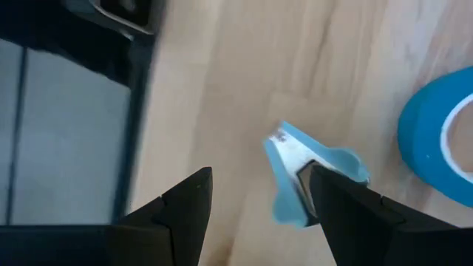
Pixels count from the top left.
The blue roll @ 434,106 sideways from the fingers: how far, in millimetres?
74 mm right.
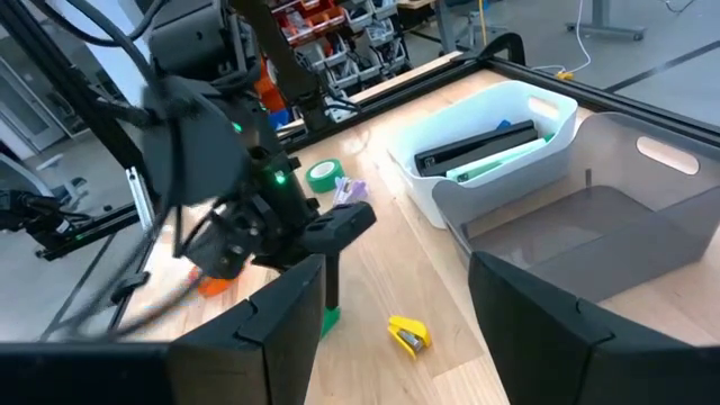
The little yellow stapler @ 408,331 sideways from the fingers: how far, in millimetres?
30 mm right.
